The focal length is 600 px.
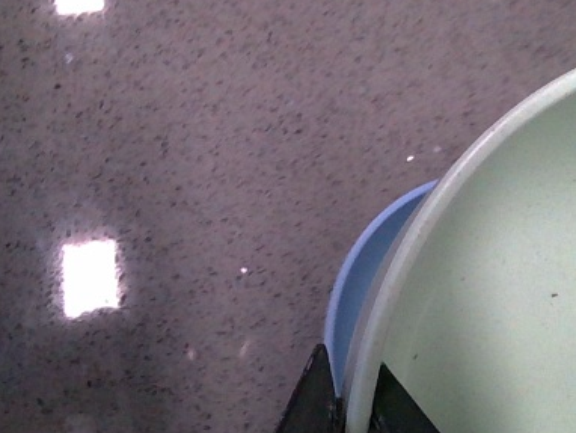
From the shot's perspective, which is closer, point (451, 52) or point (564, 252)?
point (564, 252)

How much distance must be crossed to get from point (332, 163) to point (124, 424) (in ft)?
0.46

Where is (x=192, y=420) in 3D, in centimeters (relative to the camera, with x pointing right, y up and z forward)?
(-3.8, -8.1, 23.5)

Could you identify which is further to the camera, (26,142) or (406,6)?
(406,6)

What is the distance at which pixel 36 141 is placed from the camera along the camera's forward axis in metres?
0.26

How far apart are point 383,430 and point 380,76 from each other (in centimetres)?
23.1

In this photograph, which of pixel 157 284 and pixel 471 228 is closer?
pixel 471 228

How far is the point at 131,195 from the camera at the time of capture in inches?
10.02

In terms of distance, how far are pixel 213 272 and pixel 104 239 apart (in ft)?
0.15

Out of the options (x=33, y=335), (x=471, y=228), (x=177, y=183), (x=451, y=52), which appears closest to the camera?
(x=471, y=228)

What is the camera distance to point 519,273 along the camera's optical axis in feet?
0.41

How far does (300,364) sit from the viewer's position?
0.25m

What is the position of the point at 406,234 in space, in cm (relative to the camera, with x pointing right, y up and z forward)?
(1.7, -0.3, 9.0)

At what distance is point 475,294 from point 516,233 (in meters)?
0.01

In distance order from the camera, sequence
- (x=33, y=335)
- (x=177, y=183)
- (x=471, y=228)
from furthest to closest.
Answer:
(x=177, y=183)
(x=33, y=335)
(x=471, y=228)

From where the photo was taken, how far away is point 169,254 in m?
0.25

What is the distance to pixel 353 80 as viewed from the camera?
284mm

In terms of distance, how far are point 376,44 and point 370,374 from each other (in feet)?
0.77

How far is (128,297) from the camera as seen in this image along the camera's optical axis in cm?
24.3

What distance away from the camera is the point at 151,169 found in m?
0.26

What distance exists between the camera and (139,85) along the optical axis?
268mm

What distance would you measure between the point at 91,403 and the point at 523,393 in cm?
16.8

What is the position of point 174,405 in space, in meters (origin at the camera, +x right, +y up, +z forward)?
(-0.045, -0.075, 0.235)
